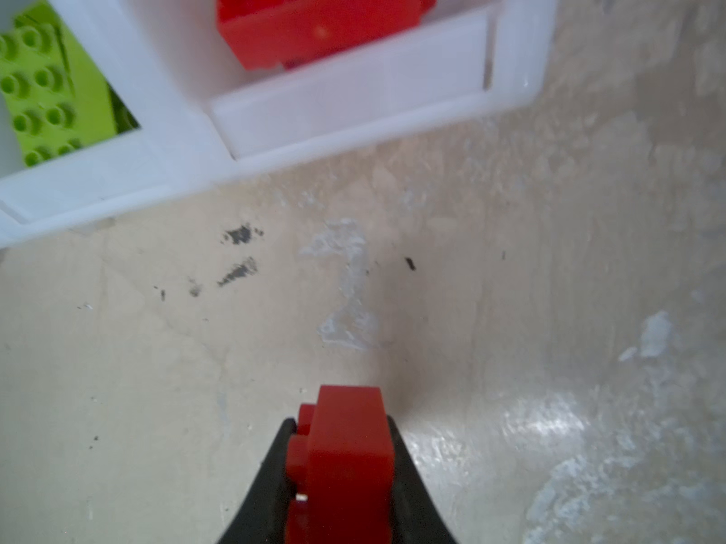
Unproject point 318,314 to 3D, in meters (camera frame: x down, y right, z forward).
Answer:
(0.019, -0.022, 0.144)

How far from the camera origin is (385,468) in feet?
0.219

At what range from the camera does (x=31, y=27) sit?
0.124 metres

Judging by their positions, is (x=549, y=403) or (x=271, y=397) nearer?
(x=549, y=403)

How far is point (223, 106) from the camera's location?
0.099 meters

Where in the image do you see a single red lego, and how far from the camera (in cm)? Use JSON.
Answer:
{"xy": [350, 466], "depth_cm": 6.5}

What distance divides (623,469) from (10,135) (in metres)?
0.301

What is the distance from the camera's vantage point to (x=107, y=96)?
0.123 meters

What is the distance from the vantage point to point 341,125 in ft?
0.343

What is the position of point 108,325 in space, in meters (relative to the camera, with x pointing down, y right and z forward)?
(0.030, -0.151, 0.168)

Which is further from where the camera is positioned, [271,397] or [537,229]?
[271,397]

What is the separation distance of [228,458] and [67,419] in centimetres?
11.6

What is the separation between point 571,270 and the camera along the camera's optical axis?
0.413ft

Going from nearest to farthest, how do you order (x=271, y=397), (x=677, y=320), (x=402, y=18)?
(x=402, y=18) → (x=677, y=320) → (x=271, y=397)

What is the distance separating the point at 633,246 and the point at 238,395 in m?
0.179

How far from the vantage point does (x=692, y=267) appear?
0.119 meters

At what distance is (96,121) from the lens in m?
0.124

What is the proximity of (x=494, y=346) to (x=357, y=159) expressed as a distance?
0.095m
